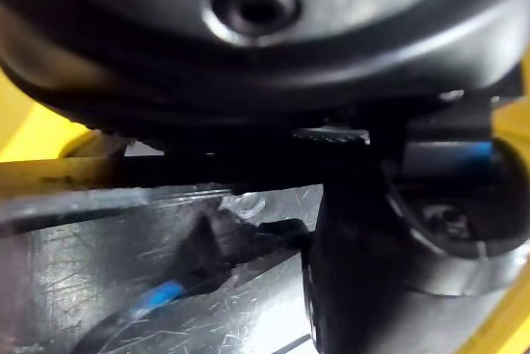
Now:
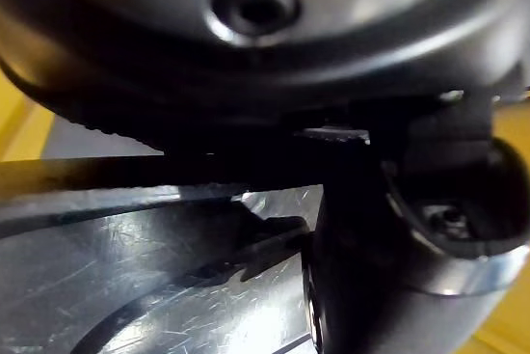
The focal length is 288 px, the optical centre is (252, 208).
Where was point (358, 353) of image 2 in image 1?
on the gripper
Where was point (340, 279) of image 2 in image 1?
on the gripper
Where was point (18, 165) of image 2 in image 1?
on the gripper
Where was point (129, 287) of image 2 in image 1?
moved
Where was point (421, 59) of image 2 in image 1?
on the gripper
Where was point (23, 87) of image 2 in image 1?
on the gripper
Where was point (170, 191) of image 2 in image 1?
moved
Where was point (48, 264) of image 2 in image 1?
moved
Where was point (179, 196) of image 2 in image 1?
moved
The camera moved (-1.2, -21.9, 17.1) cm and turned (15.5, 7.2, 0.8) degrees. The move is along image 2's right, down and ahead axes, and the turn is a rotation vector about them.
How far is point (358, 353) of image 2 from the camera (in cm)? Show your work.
Match in image 1: it moves with the camera, so can't triangulate
Depth by eye: about 7.0 cm
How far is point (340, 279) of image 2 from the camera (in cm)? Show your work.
Match in image 1: it moves with the camera, so can't triangulate
Depth by eye: about 6.6 cm
